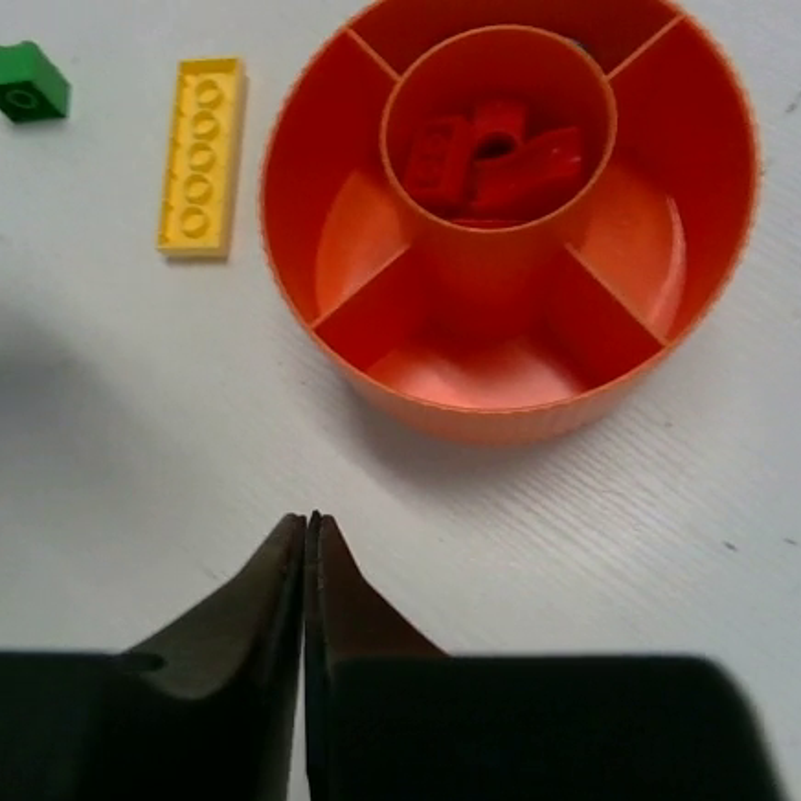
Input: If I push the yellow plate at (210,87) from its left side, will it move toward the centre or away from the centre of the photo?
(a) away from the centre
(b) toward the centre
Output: b
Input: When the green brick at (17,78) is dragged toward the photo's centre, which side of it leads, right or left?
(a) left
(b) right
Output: b
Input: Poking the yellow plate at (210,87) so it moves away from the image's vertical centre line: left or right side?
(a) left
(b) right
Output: b
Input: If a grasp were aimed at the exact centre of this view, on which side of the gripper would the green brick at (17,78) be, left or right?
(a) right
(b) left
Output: b
